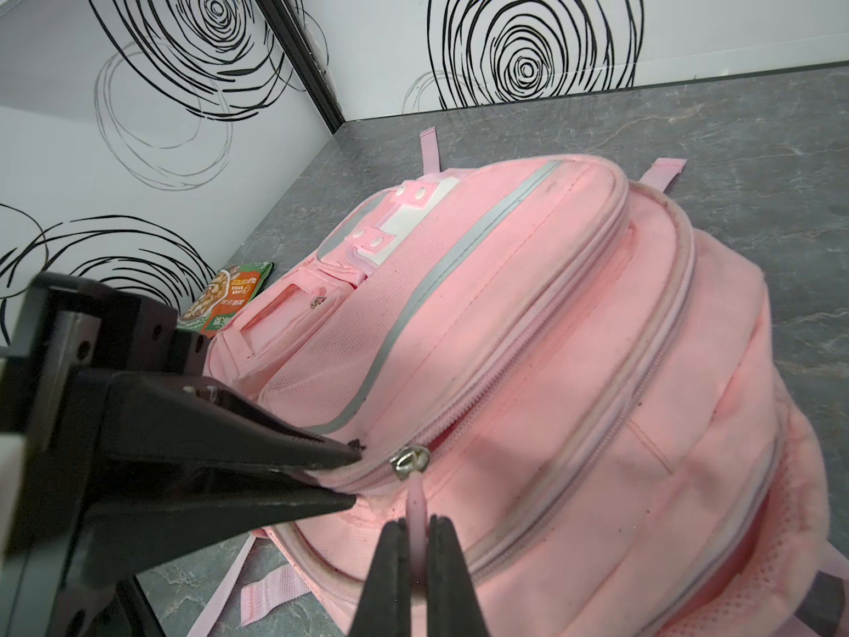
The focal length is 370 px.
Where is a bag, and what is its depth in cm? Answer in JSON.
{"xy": [516, 323], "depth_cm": 14.8}
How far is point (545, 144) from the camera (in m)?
0.463
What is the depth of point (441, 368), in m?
0.154
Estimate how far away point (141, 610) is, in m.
0.337
